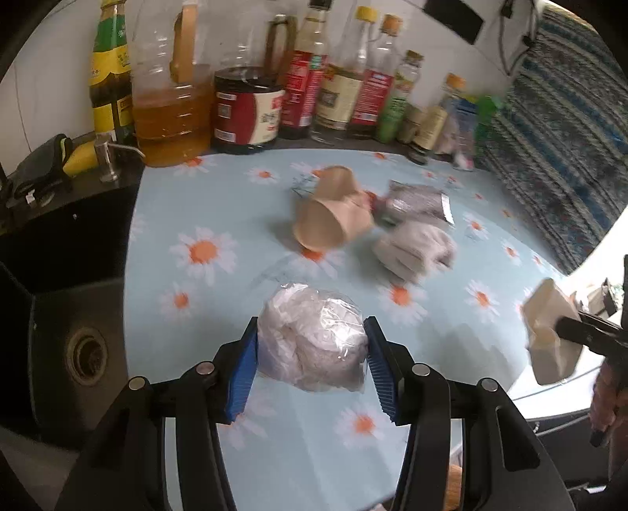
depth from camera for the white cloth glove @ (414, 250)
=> 7.7 inches
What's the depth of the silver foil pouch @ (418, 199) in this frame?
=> 9.5 inches
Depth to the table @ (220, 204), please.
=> 9.6 inches
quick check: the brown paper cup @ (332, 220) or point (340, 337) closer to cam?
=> point (340, 337)
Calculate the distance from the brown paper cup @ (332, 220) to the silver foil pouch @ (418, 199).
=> 4.5 inches
